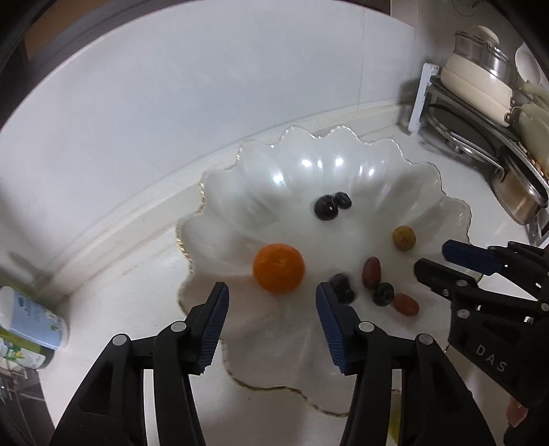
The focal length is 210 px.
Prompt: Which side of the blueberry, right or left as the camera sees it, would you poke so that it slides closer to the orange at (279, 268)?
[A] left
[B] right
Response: B

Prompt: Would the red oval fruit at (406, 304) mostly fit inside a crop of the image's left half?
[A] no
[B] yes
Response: A

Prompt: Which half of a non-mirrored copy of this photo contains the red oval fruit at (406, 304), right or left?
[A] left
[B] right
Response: B

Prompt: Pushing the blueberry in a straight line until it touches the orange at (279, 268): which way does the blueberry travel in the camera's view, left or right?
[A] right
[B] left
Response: B

